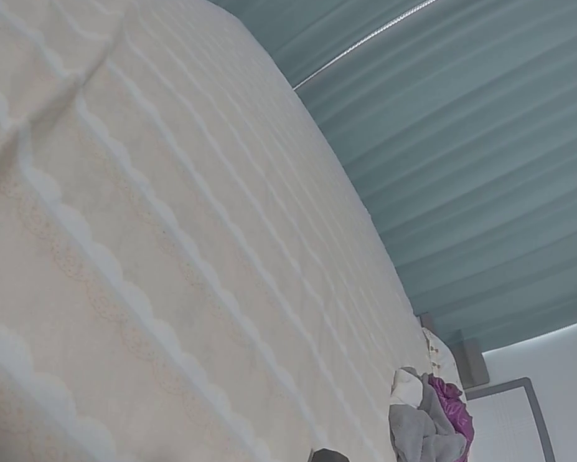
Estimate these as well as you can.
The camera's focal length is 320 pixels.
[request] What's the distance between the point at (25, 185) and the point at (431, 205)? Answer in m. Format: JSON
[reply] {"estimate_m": 1.686}
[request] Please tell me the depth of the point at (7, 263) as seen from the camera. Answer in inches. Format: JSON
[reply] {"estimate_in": 4.4}
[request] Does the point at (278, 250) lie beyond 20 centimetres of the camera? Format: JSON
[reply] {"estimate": true}
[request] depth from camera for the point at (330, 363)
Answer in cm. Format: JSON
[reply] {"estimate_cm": 37.5}
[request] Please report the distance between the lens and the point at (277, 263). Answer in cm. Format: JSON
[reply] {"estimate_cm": 36.3}
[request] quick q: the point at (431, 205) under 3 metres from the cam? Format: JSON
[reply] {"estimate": true}
